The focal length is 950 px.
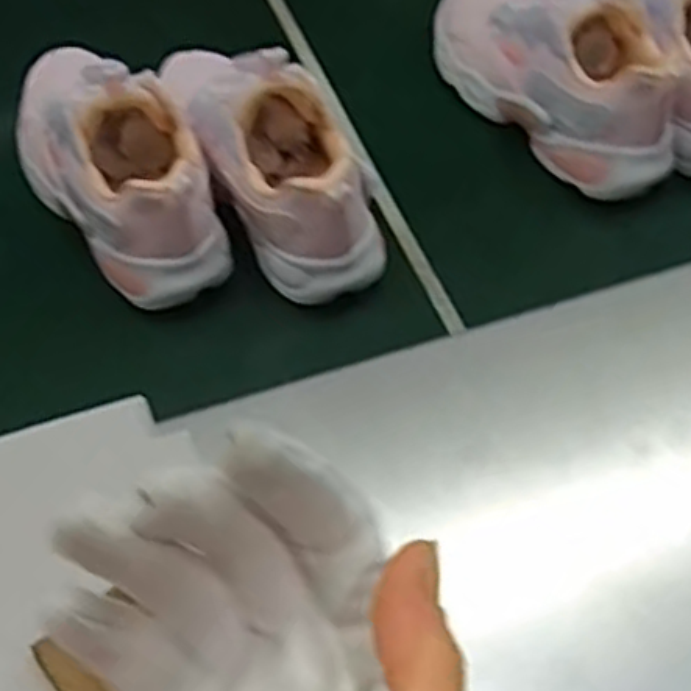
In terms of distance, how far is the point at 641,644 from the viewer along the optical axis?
439mm

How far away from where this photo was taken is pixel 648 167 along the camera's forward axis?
24.24 inches

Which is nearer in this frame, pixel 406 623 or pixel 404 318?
pixel 406 623

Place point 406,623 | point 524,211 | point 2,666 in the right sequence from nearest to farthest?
point 406,623, point 2,666, point 524,211

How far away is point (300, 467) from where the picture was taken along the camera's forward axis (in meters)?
0.20

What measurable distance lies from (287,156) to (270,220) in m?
0.08

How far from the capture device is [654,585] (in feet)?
1.51

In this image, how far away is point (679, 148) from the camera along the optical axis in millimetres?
635

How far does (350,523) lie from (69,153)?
0.42 meters

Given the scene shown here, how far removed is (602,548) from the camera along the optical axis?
0.47 meters

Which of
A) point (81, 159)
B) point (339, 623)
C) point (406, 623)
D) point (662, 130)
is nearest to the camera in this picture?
point (406, 623)

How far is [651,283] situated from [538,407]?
0.11 meters

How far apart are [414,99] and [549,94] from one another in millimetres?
323

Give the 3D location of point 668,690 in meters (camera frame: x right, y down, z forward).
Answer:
(0.146, 0.156, 0.424)

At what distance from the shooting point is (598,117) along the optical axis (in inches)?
23.85

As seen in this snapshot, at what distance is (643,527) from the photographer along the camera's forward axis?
0.48 m

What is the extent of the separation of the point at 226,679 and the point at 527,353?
34.3 cm

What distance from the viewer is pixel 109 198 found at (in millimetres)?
530

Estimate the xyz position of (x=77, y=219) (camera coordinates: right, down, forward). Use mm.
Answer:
(-164, -77, 586)

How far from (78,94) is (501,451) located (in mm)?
317

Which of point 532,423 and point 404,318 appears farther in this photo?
point 404,318

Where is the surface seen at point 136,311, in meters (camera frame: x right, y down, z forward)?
(-0.128, -0.021, 0.584)

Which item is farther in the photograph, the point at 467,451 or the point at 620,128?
the point at 620,128
